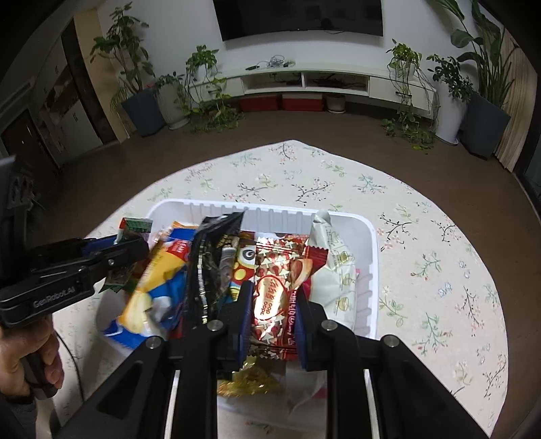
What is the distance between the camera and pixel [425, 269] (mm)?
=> 174 mm
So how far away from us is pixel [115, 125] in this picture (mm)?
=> 1778 mm
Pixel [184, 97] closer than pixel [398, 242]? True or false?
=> false
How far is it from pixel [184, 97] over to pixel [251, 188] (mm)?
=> 1865 mm
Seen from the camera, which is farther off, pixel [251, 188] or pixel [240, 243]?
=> pixel [251, 188]
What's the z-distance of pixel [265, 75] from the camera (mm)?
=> 1395 mm
